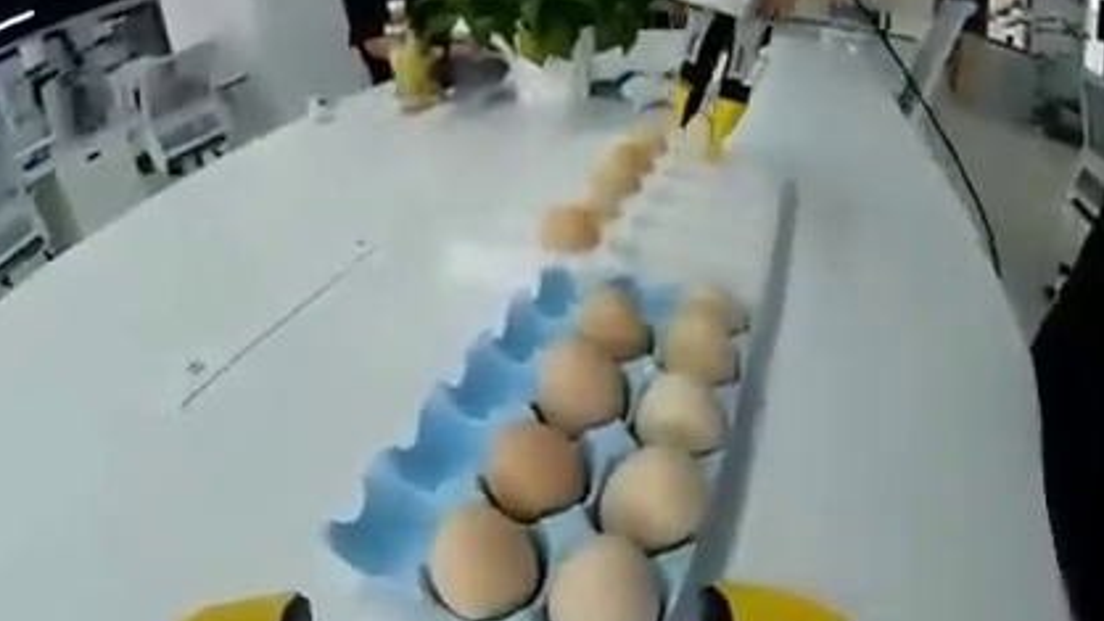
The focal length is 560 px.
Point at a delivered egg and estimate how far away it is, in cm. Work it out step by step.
Location: (534, 476)
Edges: (489, 491), (576, 447)
Apparent span = √((576 - 489)² + (491 - 447)²) = 97 px
Real span ≈ 4.0 cm
Distance = focal length × real span / apparent span = 560 × 4.0 / 97 = 23.1 cm
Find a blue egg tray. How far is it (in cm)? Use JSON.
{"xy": [415, 482], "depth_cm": 24.5}
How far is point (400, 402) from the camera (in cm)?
32.8
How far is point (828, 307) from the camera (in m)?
0.343
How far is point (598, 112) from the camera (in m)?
0.785
